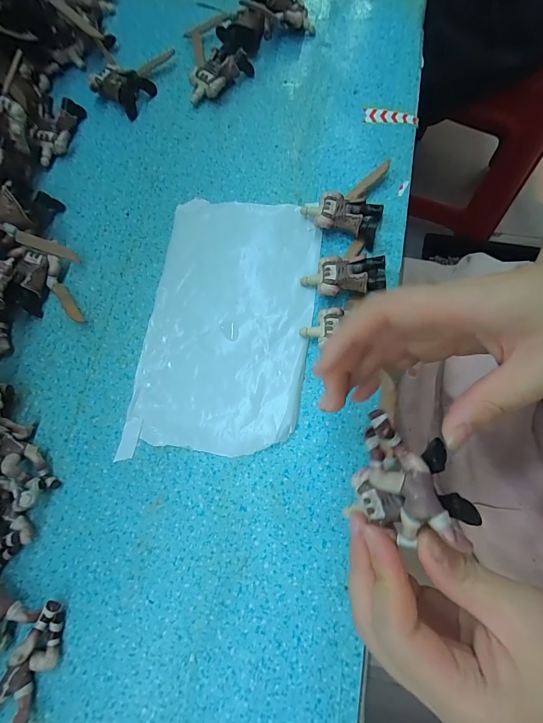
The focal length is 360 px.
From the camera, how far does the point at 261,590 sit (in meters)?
0.217

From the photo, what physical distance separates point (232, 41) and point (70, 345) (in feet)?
0.993

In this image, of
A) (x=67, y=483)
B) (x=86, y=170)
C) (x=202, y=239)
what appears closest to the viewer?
(x=67, y=483)

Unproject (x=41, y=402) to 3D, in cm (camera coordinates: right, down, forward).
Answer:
(-16.3, 2.9, 25.5)

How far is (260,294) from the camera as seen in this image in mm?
270

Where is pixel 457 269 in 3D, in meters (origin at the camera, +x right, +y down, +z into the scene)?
(0.214, -0.106, 0.411)

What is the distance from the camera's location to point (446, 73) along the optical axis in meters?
0.600

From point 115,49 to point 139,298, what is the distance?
25.7 centimetres

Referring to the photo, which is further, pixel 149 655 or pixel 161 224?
pixel 161 224

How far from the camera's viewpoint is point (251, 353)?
25.8cm

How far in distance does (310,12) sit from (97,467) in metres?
0.435

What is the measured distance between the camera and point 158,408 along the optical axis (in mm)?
248

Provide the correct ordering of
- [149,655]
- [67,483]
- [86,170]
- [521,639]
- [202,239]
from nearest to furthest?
[521,639] < [149,655] < [67,483] < [202,239] < [86,170]

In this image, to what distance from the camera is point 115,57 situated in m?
0.337

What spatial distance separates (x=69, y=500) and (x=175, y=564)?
8.2cm

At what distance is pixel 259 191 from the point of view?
0.295 m

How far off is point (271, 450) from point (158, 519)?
84mm

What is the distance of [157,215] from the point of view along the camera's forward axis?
293 millimetres

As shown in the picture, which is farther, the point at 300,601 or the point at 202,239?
the point at 202,239

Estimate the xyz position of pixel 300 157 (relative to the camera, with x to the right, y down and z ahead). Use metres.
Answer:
(0.024, -0.171, 0.300)

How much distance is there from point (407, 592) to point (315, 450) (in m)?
0.101

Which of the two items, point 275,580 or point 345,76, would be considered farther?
point 345,76

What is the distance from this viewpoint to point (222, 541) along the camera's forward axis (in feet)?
0.736
